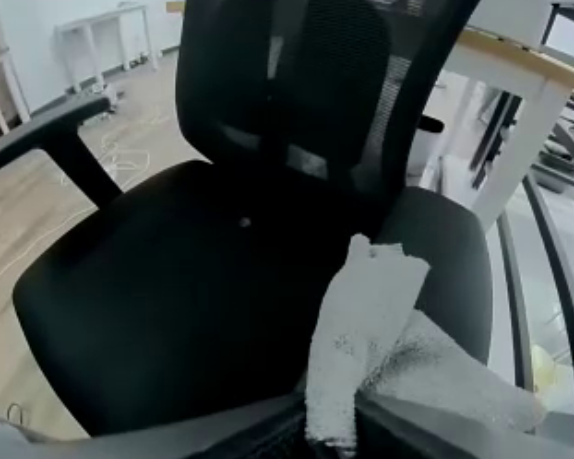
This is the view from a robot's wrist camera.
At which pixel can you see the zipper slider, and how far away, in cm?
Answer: Not in frame
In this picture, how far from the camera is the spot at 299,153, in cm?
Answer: 43.1
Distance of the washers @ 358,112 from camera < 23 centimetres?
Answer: Not visible
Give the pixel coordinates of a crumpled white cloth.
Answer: 366,325
